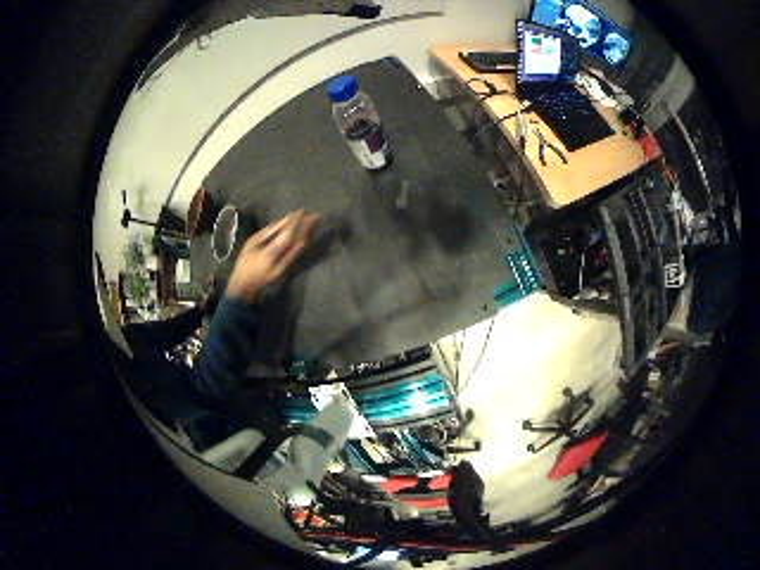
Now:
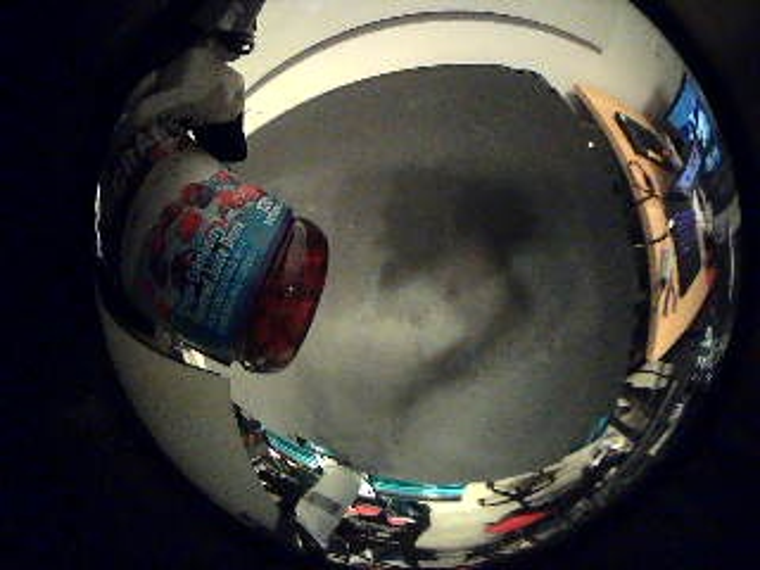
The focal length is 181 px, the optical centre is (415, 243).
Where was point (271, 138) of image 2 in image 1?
[225, 168]
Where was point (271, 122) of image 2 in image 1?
[221, 158]
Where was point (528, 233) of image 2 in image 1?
hidden
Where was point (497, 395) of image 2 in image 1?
[376, 244]
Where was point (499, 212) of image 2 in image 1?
hidden
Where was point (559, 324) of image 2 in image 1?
[400, 189]
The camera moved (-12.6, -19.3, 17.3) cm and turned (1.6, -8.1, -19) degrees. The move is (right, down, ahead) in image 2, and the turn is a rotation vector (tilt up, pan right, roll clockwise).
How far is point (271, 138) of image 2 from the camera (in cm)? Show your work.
Same point in image 1: (225, 168)
Lens distortion: too large to triangulate
Depth: about 38.7 cm
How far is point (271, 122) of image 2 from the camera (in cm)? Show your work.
Same point in image 1: (221, 158)
Lens distortion: too large to triangulate
Depth: about 42.6 cm
